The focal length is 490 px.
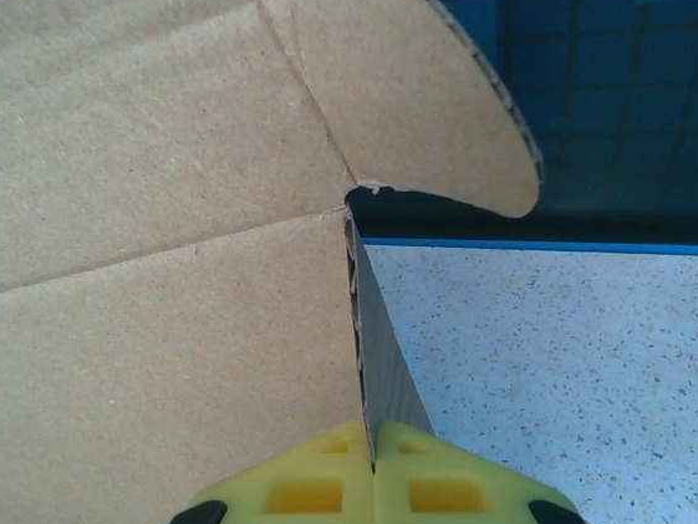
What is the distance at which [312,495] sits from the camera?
7.2 cm

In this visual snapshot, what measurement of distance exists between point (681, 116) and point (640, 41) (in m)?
0.061

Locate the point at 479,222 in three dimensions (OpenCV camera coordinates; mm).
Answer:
(113, -34, 418)

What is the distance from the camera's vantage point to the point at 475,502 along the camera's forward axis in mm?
68

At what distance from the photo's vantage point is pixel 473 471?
2.75 inches

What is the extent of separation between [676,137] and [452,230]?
18.0cm

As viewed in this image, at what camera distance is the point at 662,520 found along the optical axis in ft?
0.792

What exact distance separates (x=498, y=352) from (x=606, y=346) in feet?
0.232

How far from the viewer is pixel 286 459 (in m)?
0.075

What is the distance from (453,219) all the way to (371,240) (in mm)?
75

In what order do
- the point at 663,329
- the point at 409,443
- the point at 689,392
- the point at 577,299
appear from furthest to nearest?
the point at 577,299 → the point at 663,329 → the point at 689,392 → the point at 409,443

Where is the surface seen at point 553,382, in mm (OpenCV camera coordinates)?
(132, 78, 307)

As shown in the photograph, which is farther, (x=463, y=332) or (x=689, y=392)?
(x=463, y=332)

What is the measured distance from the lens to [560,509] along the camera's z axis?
0.195 feet

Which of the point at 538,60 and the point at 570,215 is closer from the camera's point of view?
the point at 538,60

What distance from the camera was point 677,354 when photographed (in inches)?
11.88

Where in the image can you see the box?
[156,276]

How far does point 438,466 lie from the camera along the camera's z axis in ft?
0.234
